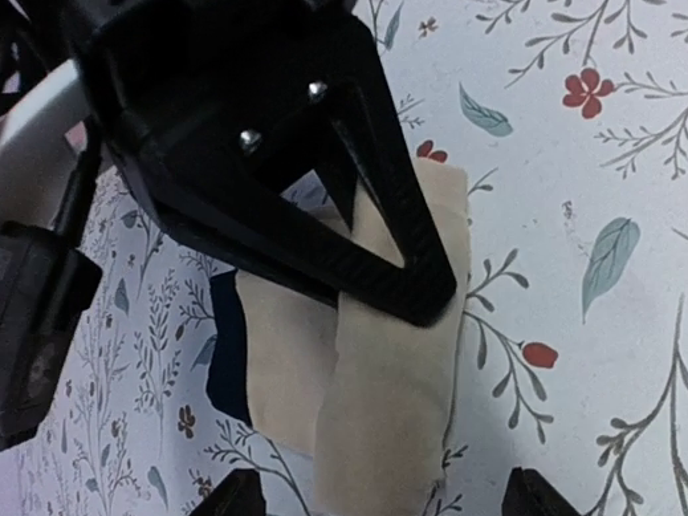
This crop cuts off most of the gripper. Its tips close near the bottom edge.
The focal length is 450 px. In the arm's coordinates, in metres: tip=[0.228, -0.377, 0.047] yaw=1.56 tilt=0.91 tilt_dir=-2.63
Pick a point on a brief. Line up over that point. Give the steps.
Brief: pixel (387, 390)
Spot straight below the gripper: (422, 480)
Error right in the picture: about -0.004 m
Error up in the picture: about 0.024 m
Picture right, in the arm's axes = (cos(yaw), sin(yaw)) = (cos(1.56), sin(1.56)) = (0.011, 1.000)
Picture up, in the arm's axes = (-sin(yaw), cos(yaw)) = (-1.000, 0.011)
Move = error right * picture right + error up * picture up = -0.004 * (0.011, 1.000) + 0.024 * (-1.000, 0.011) = (-0.024, -0.004) m
Goal = tip + move = (0.228, -0.377) + (-0.024, -0.004) = (0.204, -0.381) m
Length of the move = sqrt((-0.024)^2 + (-0.004)^2) = 0.024 m
Lined up already (within 0.02 m)? 0.024 >= 0.02, so no
